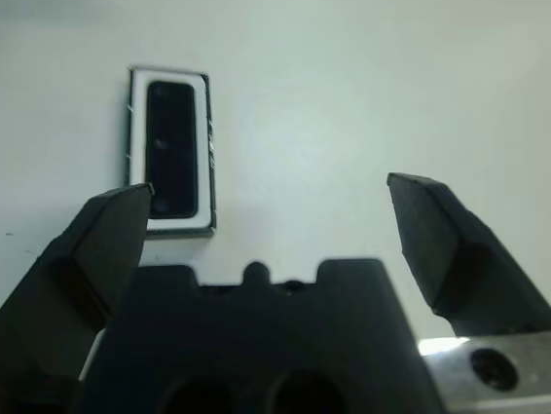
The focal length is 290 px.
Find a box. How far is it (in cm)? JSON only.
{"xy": [171, 83], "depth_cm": 19.2}
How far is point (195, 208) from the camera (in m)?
0.17
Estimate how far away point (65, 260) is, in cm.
7.1
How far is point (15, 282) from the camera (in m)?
0.15
